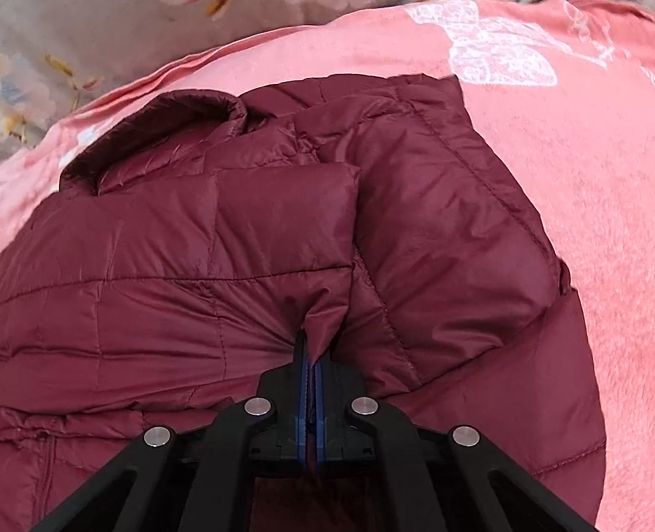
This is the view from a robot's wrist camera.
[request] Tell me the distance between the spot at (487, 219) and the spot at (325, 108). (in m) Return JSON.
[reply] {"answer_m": 0.104}
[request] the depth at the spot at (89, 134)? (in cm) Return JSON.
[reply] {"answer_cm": 39.8}
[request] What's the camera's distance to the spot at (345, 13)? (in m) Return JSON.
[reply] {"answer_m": 0.375}
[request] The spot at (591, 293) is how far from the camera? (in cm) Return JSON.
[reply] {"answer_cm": 10.8}
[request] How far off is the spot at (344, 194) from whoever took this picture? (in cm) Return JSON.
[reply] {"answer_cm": 12.0}
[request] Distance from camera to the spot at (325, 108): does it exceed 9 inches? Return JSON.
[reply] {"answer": false}
